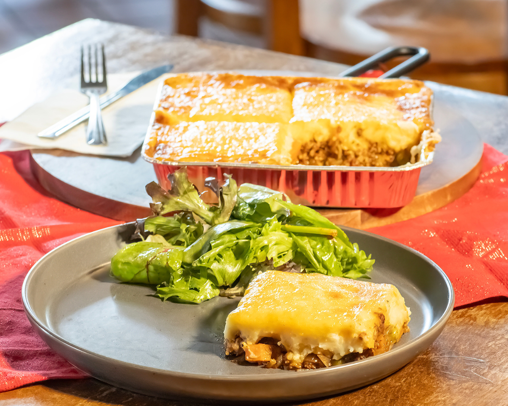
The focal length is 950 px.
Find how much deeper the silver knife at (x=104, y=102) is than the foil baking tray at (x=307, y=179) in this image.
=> 20.1 cm.
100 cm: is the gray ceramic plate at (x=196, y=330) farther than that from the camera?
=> No.
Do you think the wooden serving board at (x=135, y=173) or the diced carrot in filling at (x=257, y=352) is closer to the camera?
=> The diced carrot in filling.
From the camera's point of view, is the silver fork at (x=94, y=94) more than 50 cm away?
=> Yes.
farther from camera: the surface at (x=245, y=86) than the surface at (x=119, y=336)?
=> Yes.
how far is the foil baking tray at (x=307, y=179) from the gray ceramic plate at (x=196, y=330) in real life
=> 17.7 cm.
